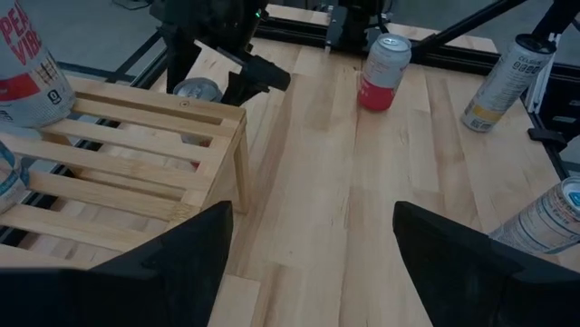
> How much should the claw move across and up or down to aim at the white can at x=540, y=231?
Go 25 cm to the right and 11 cm down.
